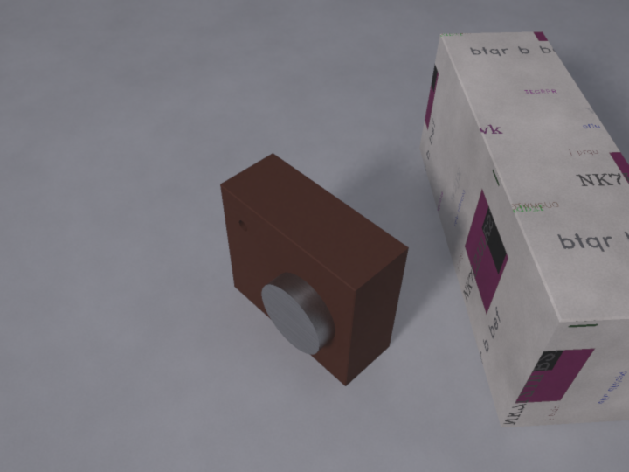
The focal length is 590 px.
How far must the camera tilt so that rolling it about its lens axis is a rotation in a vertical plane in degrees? Around 47°.
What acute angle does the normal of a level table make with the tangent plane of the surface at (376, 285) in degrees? Around 0°.
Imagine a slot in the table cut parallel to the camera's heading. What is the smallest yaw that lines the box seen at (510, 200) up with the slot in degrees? Around 5°.
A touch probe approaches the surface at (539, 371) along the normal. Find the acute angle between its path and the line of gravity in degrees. Around 90°.
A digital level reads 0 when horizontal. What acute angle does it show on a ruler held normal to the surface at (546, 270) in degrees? Around 89°.
